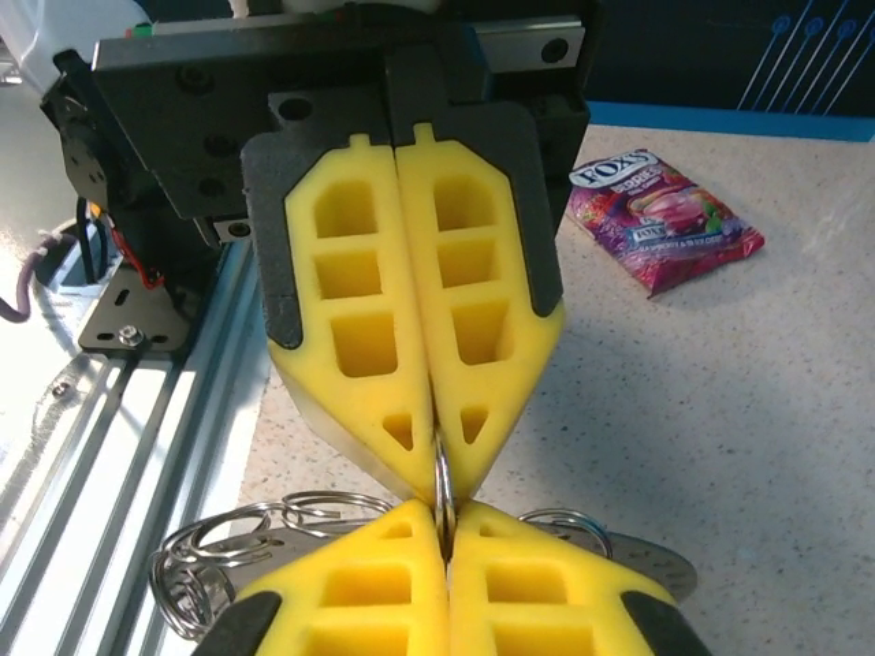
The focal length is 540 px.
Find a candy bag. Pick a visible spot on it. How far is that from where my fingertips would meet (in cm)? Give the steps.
Where the fingertips would meet: pixel (447, 532), depth ≈ 9.3 cm
Candy bag: pixel (648, 215), depth ≈ 43.5 cm
Forward = object depth - fingertip depth = 43.5 - 9.3 = 34.2 cm
Right of the fingertips ≈ 16.9 cm
Down from the fingertips ≈ -13.1 cm
Distance = √(forward² + right² + down²) = √(34.2² + 16.9² + (-13.1)²) = 40.3 cm
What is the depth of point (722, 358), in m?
0.382
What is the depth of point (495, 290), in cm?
9.2
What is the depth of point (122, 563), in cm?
27.1
